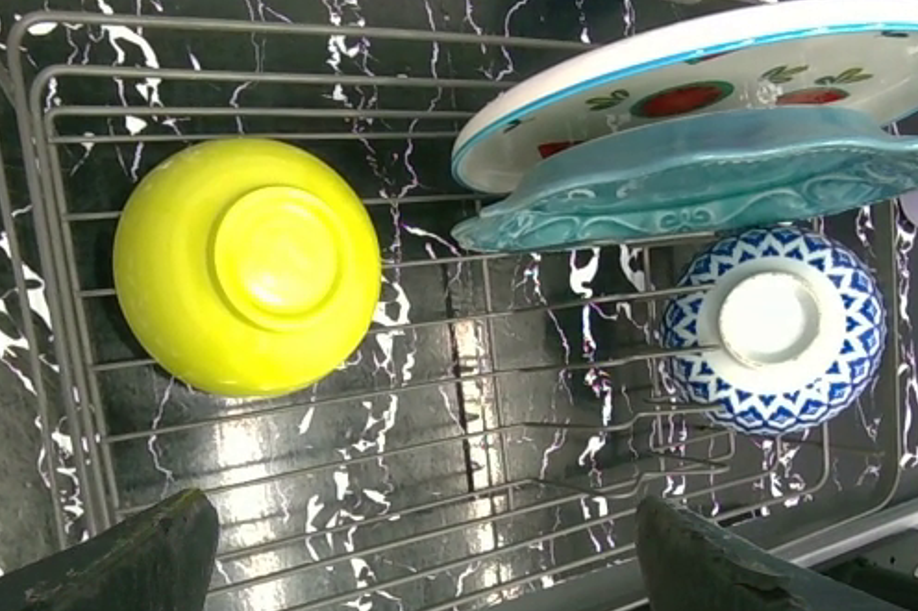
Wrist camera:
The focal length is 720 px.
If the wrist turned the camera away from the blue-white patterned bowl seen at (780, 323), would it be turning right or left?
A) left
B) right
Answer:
A) left
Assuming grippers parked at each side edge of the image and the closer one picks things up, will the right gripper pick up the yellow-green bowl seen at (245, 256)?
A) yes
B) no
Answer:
B) no
